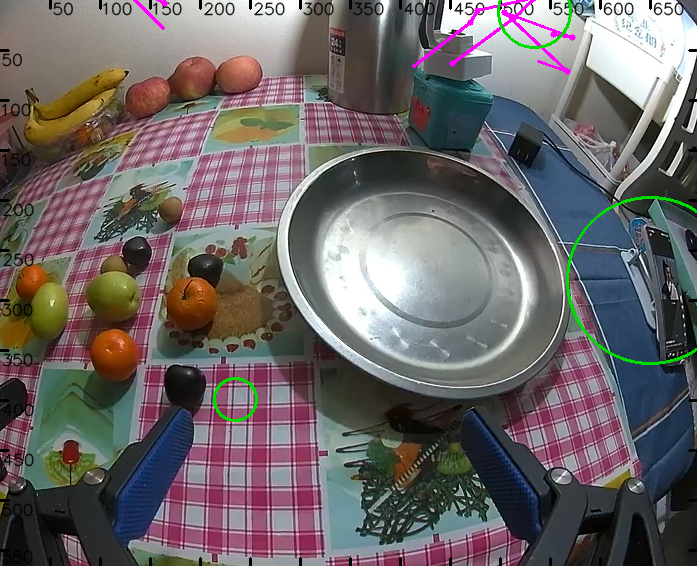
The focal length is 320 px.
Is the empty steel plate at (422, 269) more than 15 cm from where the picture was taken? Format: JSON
{"result": true}
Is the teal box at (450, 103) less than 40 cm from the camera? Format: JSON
{"result": true}
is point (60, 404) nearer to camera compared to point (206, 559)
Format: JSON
{"result": false}
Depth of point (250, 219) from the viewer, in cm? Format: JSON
{"result_cm": 25.9}
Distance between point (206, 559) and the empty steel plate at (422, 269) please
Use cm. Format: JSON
{"result_cm": 24.8}
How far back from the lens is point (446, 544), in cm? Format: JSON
{"result_cm": 12.2}
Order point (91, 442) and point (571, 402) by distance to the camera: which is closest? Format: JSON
{"result": "point (91, 442)"}
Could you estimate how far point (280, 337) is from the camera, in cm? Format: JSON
{"result_cm": 20.4}
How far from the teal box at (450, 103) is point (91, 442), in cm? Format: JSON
{"result_cm": 43.8}
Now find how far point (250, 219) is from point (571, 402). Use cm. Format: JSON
{"result_cm": 29.8}
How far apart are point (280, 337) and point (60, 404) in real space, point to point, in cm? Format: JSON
{"result_cm": 18.9}
